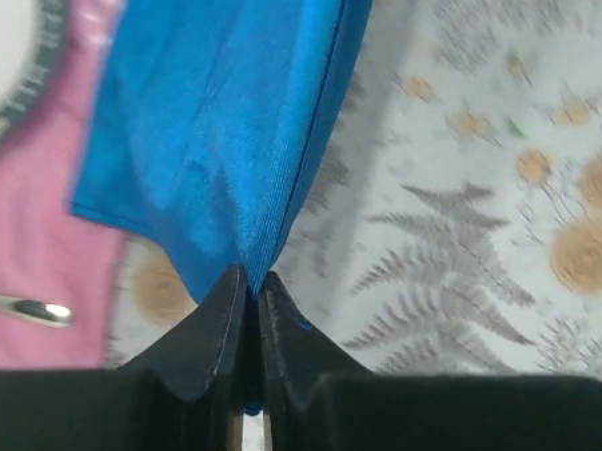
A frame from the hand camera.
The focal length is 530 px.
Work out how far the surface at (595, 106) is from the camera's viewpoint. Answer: Roughly 11.8 in.
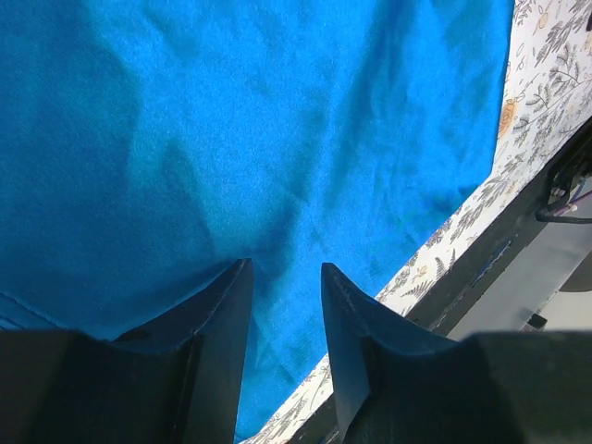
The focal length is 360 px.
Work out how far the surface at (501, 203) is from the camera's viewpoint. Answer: Roughly 13.2 in.
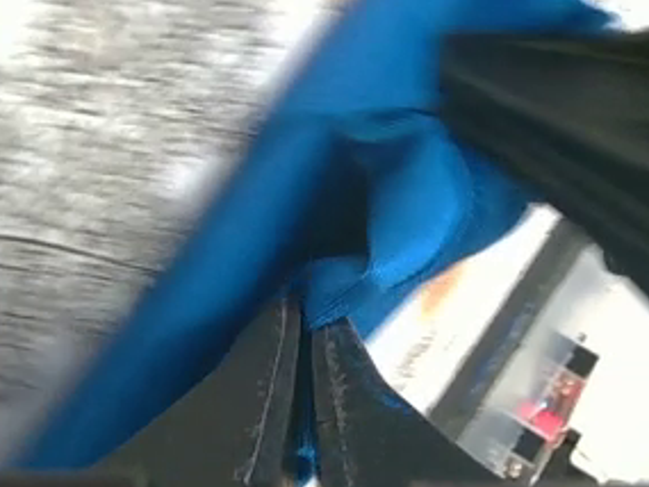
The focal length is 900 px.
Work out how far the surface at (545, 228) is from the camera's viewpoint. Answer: Roughly 15.9 in.
